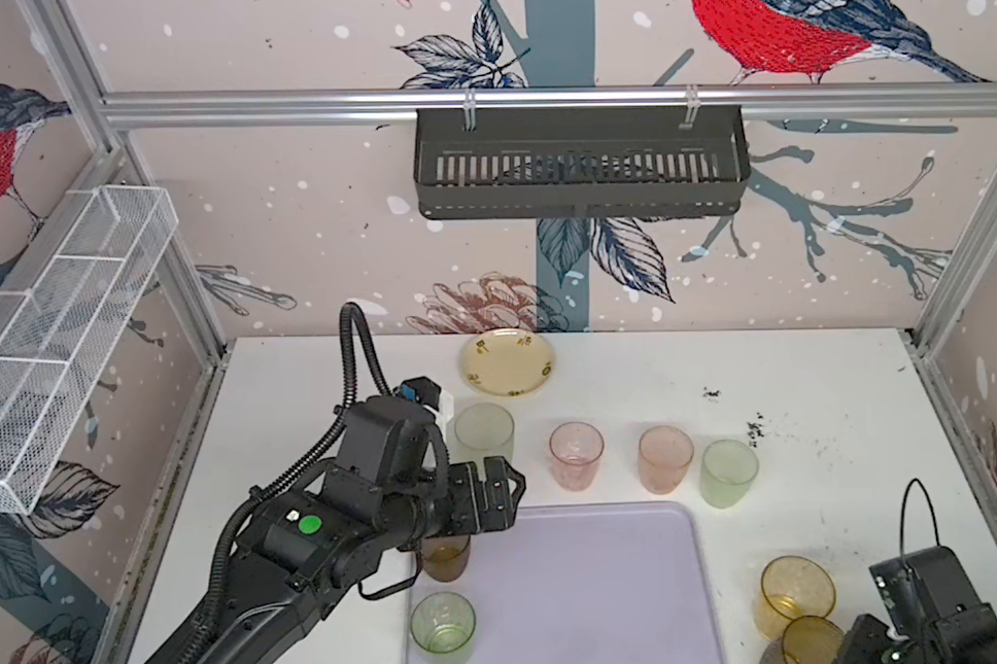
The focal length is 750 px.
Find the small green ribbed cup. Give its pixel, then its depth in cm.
(442, 622), 90.7 cm
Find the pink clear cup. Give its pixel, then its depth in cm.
(577, 446), 104.7 cm
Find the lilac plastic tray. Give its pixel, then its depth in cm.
(612, 605), 93.7 cm
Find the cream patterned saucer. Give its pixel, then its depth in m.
(502, 362), 1.193 m
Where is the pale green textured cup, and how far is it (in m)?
(730, 464), 0.997 m
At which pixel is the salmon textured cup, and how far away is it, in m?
(665, 451), 0.998 m
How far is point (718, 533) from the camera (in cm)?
99.5
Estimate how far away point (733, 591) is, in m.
0.945
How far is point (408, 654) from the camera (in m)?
0.886
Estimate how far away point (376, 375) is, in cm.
66.6
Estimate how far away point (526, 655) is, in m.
0.889
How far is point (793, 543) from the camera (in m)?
0.989
